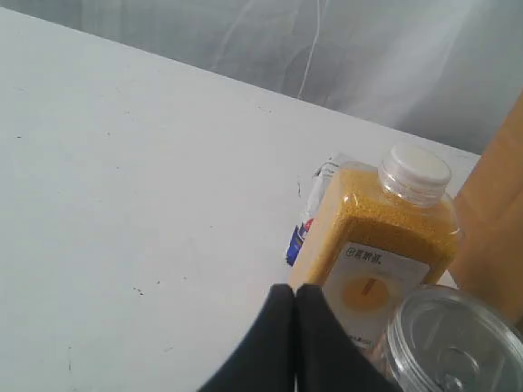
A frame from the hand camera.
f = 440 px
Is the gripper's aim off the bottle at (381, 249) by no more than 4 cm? No.
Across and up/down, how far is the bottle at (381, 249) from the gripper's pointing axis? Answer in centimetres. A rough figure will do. 5 cm right and 5 cm down.
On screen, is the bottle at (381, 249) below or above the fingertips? Above.
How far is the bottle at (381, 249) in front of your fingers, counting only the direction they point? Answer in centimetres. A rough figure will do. Approximately 14 cm.
